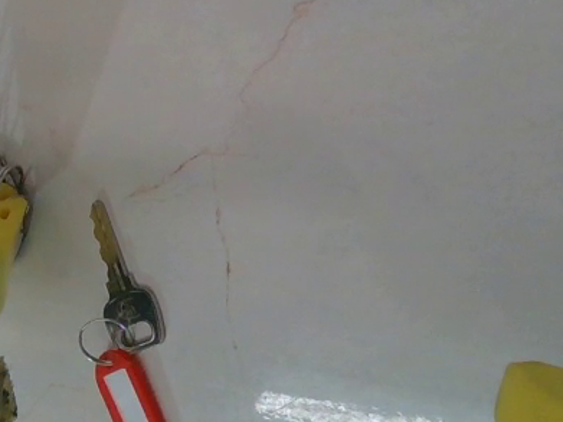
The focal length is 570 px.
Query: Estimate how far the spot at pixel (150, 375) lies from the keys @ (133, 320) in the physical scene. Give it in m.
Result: 0.02 m
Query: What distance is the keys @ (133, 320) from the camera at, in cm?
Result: 19 cm
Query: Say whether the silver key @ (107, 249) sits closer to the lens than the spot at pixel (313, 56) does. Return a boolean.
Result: false
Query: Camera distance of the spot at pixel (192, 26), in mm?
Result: 164 mm
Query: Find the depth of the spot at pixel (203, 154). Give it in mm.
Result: 168 mm
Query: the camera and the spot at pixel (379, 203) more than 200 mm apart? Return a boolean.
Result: false
